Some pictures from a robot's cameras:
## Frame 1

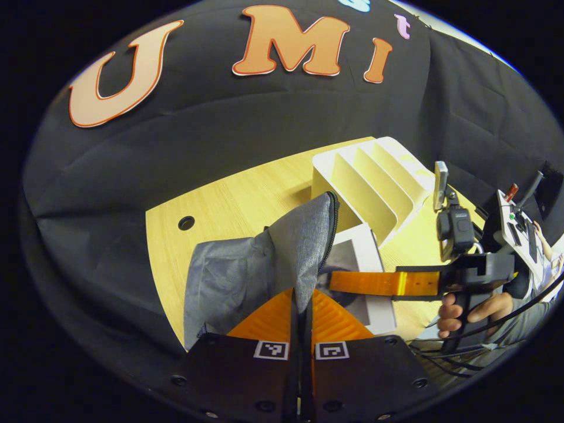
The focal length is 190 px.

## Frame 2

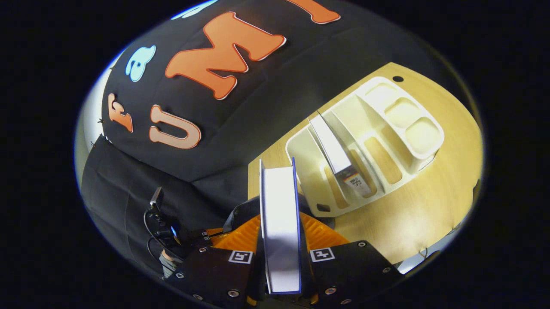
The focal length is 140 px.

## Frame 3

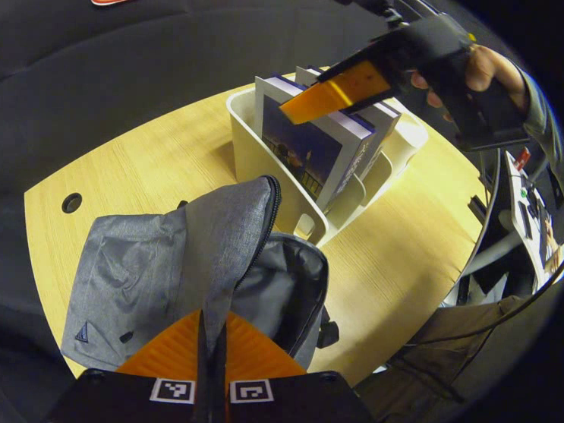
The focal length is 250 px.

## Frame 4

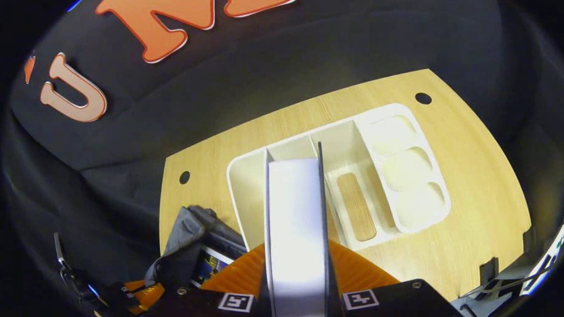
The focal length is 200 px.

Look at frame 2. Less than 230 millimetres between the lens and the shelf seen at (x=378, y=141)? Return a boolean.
False
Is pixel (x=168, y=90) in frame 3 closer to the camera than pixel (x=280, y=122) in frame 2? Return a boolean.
True
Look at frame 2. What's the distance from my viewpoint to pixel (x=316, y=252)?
~62 millimetres.
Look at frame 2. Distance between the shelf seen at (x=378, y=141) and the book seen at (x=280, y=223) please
~402 millimetres.
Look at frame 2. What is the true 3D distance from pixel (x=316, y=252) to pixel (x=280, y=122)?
~649 millimetres.
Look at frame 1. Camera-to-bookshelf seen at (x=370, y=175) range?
~458 millimetres.
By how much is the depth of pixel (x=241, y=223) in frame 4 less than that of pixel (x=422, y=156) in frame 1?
626 millimetres.
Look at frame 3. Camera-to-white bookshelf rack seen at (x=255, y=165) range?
~367 millimetres.
